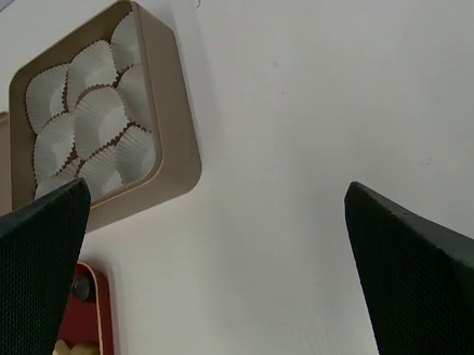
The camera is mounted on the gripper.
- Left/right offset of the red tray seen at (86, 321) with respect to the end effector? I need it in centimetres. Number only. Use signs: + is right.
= -12.6
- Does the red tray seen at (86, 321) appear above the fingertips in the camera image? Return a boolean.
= false
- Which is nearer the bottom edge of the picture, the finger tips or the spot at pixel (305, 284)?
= the spot at pixel (305, 284)
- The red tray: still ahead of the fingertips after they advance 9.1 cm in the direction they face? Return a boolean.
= false
